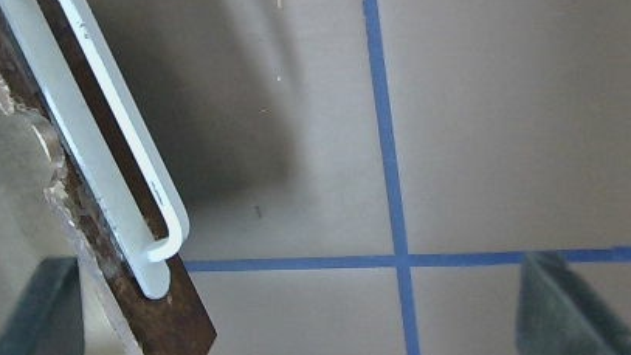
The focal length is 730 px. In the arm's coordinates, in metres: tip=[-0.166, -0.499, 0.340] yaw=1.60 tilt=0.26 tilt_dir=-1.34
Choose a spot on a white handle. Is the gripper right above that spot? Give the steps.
White handle: pixel (146, 255)
Going straight down, the gripper lands at: (402, 22)
Offset right in the image ~ -0.118 m
Offset up in the image ~ -0.102 m
Image right, in the arm's axes = (cos(yaw), sin(yaw)) = (cos(1.60), sin(1.60)) = (-0.029, 1.000)
Image up, in the arm's axes = (-sin(yaw), cos(yaw)) = (-1.000, -0.029)
Move = offset right * image right + offset up * image up = -0.118 * (-0.029, 1.000) + (-0.102) * (-1.000, -0.029) = (0.105, -0.115) m
Goal = tip + move = (-0.166, -0.499) + (0.105, -0.115) = (-0.061, -0.614) m
Distance to move = sqrt(0.105**2 + (-0.115)**2) = 0.156 m
Lined up (within 0.02 m)? 0.156 >= 0.02, so no
